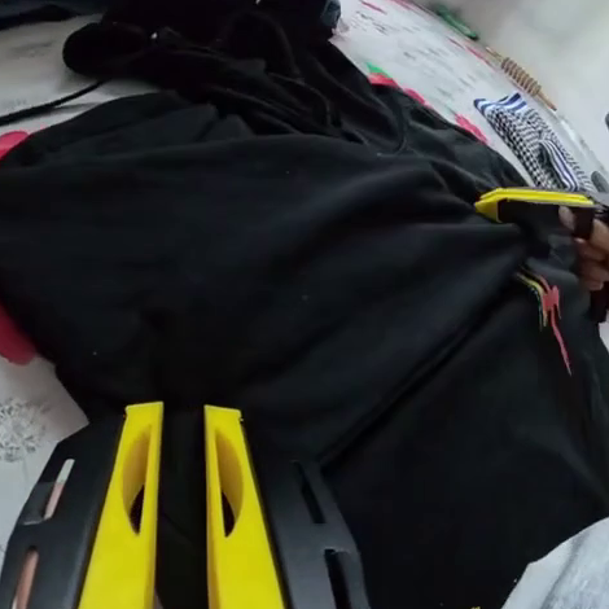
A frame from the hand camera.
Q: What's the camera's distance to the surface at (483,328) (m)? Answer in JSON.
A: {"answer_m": 0.344}
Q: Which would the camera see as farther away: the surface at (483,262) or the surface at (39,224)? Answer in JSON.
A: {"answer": "surface at (483,262)"}
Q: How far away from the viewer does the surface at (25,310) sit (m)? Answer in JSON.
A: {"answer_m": 0.169}
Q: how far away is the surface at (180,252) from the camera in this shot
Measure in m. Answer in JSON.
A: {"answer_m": 0.223}
